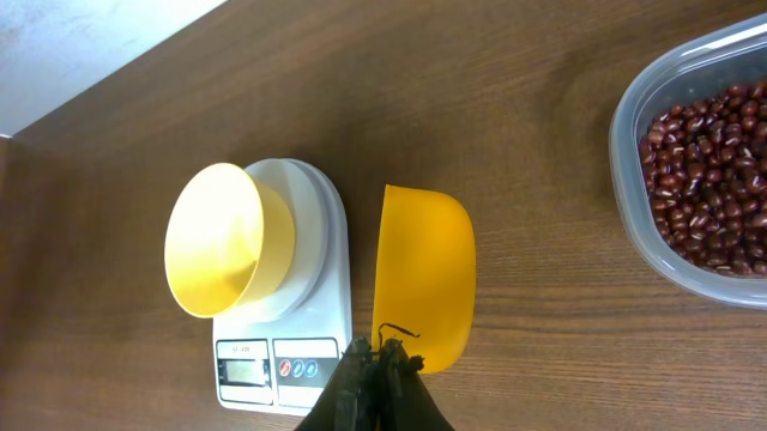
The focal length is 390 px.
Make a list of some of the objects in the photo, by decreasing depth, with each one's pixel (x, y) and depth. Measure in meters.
yellow bowl: [230, 237]; 0.351 m
white digital kitchen scale: [277, 353]; 0.327 m
clear plastic container: [702, 67]; 0.174 m

